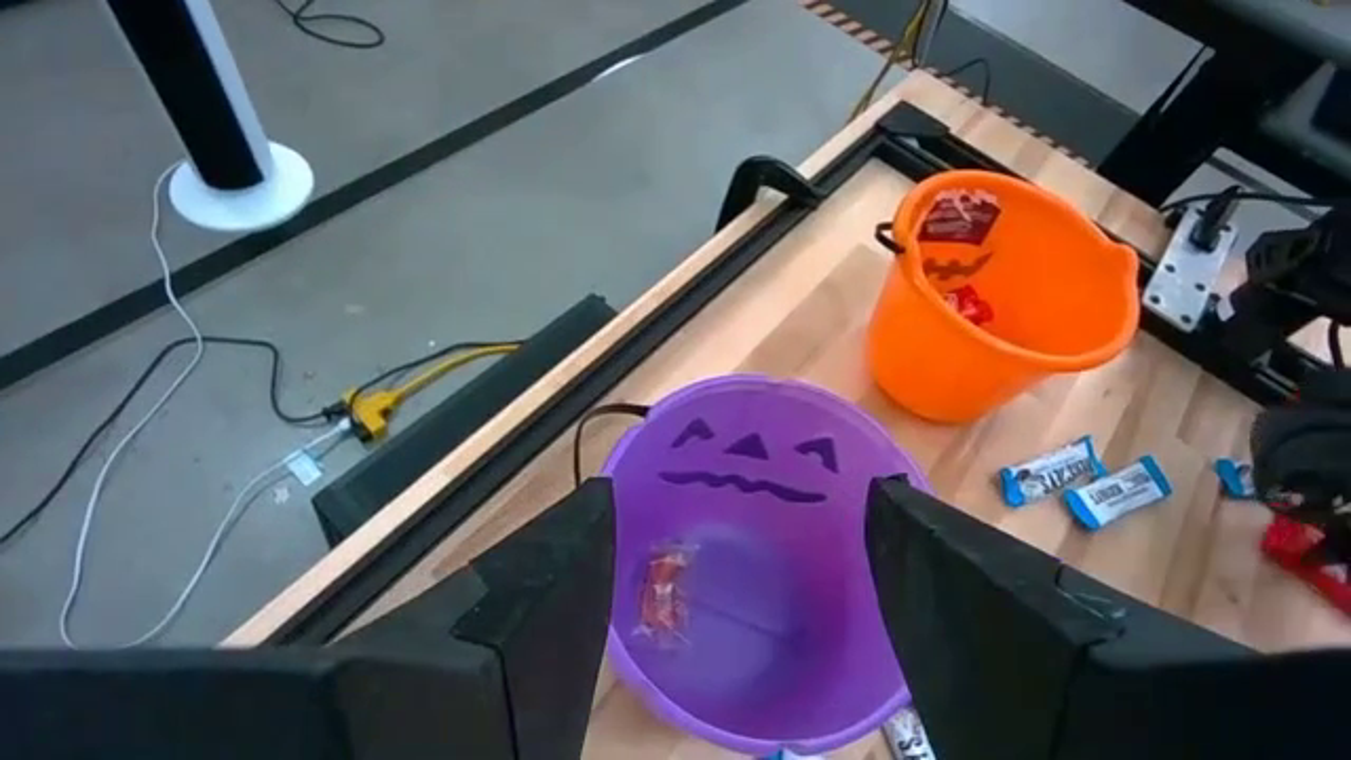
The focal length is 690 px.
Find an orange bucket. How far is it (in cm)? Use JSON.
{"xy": [1010, 296], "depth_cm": 53.4}
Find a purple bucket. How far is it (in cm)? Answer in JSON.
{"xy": [744, 467], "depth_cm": 42.4}
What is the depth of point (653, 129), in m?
1.947
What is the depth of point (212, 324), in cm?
140.7
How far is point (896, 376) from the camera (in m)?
0.502
